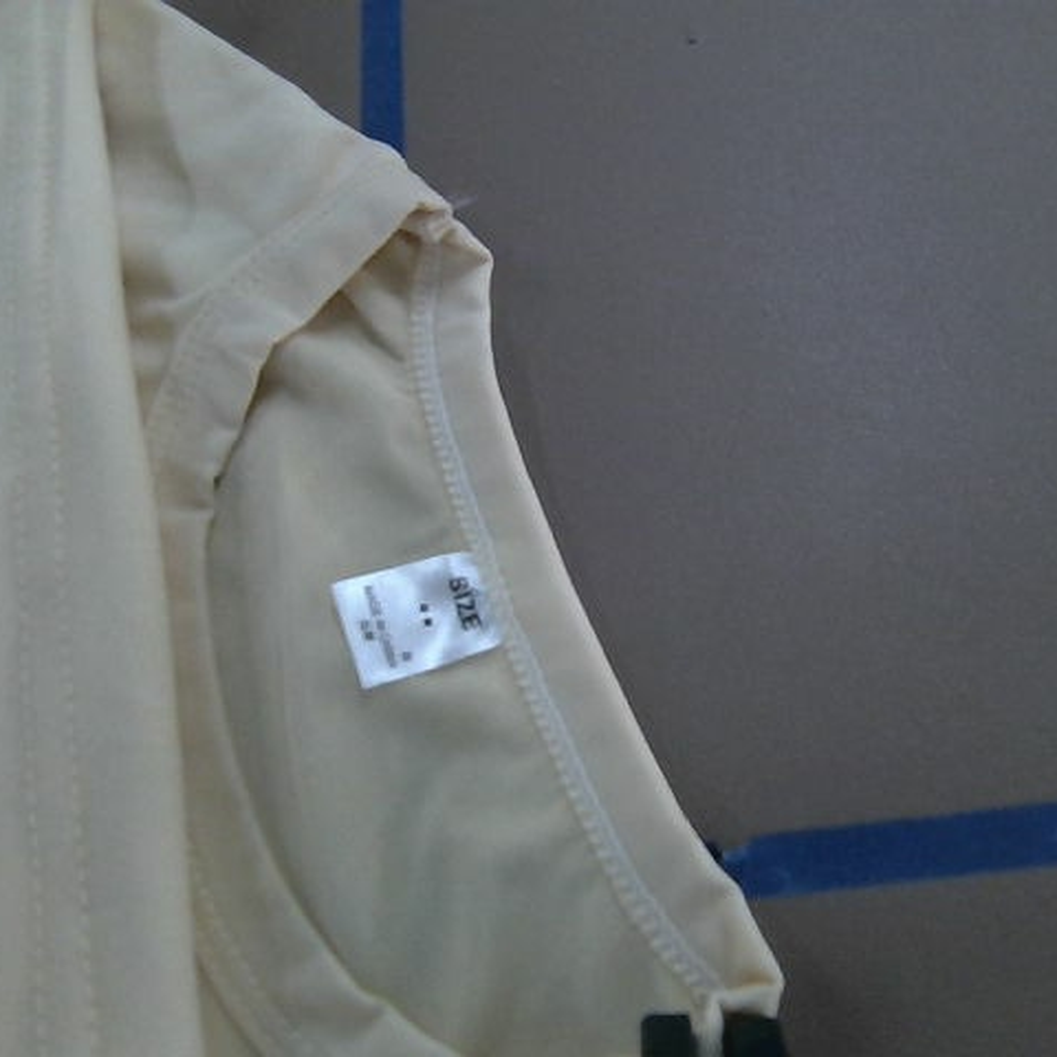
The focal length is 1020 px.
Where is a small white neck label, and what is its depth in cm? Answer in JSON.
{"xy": [415, 617], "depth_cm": 18.4}
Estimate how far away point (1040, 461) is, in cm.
19.8
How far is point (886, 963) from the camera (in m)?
0.164
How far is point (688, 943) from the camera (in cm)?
16.0
